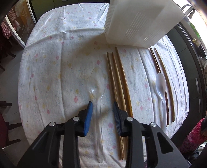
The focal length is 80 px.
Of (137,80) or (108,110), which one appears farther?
(137,80)

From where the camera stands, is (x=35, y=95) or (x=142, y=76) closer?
(x=35, y=95)

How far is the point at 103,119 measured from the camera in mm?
126

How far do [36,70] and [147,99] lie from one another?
243 mm

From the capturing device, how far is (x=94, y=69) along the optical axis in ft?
0.467

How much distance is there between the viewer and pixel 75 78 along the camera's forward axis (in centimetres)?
13.3

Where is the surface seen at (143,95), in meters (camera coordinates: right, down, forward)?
(0.084, 0.023, 0.149)

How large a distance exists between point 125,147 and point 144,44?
23.9 centimetres

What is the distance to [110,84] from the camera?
0.466ft

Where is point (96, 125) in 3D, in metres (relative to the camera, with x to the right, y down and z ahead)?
(-0.010, 0.068, 0.122)

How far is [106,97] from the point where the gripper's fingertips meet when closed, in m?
0.016

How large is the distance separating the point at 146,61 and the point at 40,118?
10.43 inches

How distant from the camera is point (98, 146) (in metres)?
0.113

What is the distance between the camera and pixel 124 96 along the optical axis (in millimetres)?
141

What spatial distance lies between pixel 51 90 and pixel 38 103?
4.0 centimetres

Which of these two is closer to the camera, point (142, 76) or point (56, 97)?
point (56, 97)

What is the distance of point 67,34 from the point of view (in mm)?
150

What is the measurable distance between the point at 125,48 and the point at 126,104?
0.121 m

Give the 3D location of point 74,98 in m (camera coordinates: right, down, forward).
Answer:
(-0.047, 0.022, 0.125)

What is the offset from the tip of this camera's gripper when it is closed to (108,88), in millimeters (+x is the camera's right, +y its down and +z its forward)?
(10, -28, 9)

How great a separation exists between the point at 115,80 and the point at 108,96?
0.102 feet

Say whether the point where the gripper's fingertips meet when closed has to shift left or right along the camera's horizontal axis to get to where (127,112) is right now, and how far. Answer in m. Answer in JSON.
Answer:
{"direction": "right", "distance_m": 0.046}

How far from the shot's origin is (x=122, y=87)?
0.472 feet

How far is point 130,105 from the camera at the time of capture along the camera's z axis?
0.138 meters

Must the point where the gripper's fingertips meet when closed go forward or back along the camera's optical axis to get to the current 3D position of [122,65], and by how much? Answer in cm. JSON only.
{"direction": "forward", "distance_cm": 2.3}
